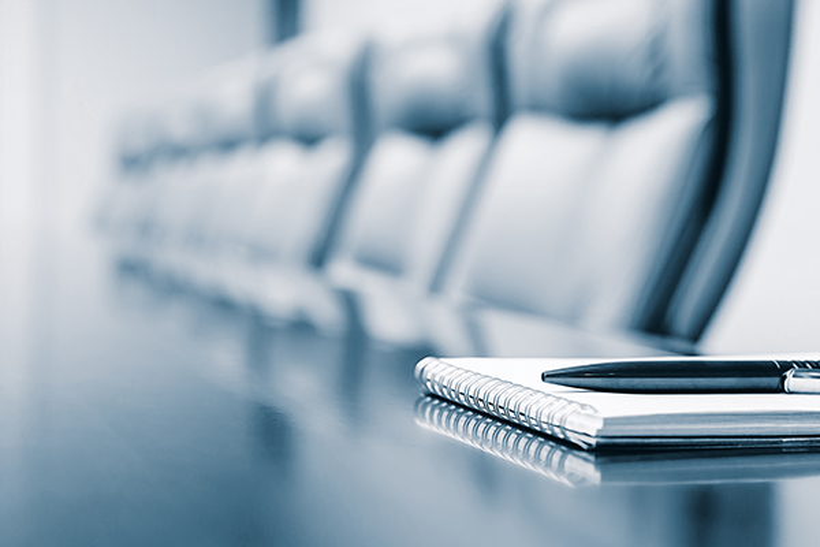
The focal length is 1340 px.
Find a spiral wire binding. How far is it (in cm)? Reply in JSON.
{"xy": [502, 399], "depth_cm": 35.8}
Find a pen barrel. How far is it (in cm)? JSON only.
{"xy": [677, 376], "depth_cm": 36.1}
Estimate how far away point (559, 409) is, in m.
0.335
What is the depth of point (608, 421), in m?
0.326
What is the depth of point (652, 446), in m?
0.334
